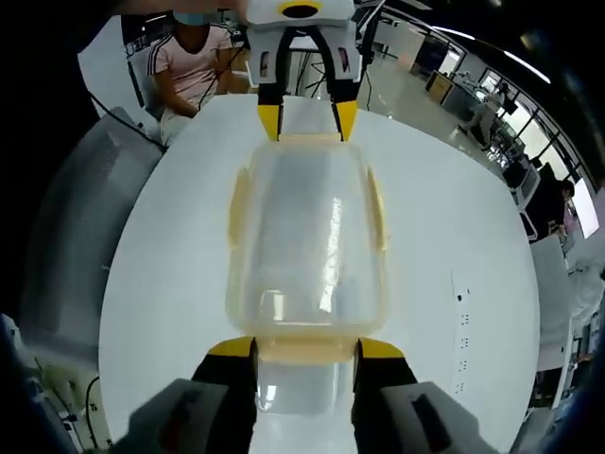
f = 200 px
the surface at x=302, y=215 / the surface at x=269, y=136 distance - 8cm
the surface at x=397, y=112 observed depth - 202cm
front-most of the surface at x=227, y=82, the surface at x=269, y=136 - The surface at x=269, y=136
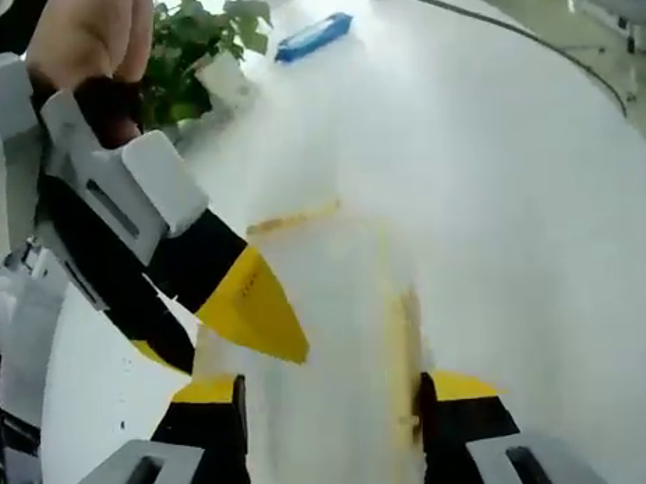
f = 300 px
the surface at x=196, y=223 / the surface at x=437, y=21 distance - 51cm
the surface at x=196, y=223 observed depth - 9cm
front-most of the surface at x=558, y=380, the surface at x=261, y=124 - The surface at x=558, y=380
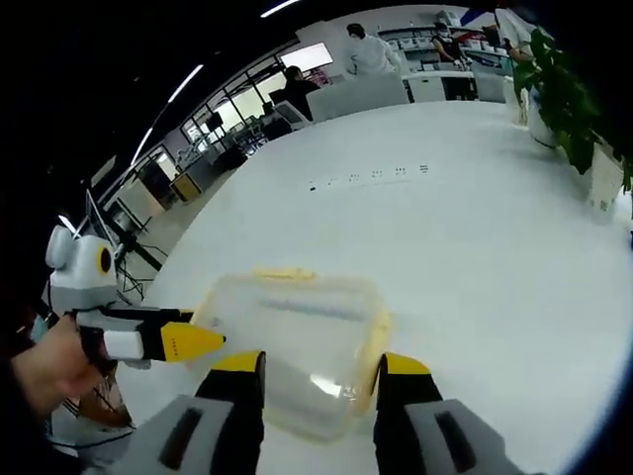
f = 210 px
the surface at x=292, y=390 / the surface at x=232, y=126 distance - 619cm
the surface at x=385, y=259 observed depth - 22cm
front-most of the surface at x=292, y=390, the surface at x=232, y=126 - The surface at x=292, y=390
